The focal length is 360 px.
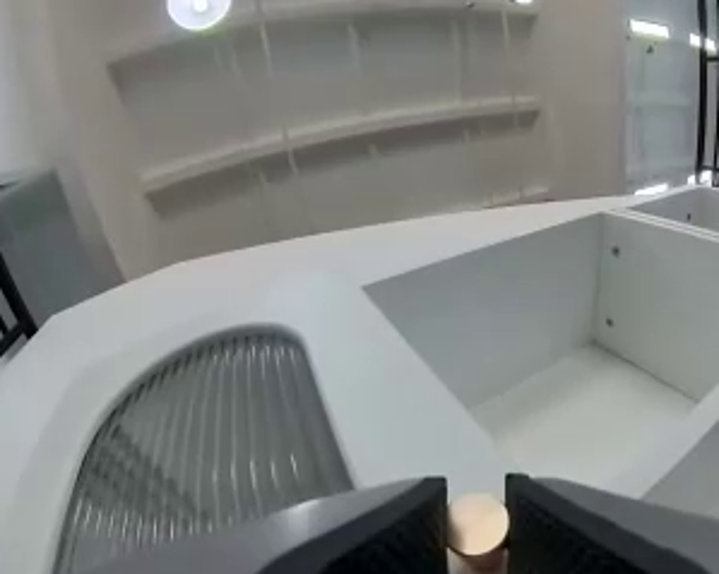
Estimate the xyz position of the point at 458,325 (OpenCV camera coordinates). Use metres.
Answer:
(0.121, 0.048, 0.438)

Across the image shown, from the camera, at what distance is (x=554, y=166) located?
458.5 cm

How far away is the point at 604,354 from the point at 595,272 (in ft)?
0.476

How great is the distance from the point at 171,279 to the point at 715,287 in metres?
1.897

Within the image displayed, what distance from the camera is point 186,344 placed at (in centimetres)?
32.5

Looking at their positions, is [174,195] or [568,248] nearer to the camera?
[568,248]

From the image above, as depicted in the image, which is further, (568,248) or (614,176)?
(614,176)

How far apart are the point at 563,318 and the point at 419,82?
4.269 m

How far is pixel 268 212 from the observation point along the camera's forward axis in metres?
4.112

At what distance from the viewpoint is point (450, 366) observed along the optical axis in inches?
17.82

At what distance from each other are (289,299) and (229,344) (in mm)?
74

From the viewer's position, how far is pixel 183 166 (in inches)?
146.93

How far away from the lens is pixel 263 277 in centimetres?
132.7

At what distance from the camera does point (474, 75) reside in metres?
4.024

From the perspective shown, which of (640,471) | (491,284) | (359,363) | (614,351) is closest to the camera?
(640,471)

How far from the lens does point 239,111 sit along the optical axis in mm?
3691

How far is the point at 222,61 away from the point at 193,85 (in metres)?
0.368

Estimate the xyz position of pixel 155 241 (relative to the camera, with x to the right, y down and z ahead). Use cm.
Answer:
(-219.2, -48.7, 385.2)

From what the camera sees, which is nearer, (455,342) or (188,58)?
(455,342)

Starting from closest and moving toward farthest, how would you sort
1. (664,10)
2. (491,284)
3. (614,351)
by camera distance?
1. (491,284)
2. (614,351)
3. (664,10)

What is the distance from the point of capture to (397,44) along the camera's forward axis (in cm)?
375.5

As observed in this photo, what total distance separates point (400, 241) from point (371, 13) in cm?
362.3

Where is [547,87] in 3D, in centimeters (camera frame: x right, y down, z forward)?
(239.4, -281.3, 414.3)
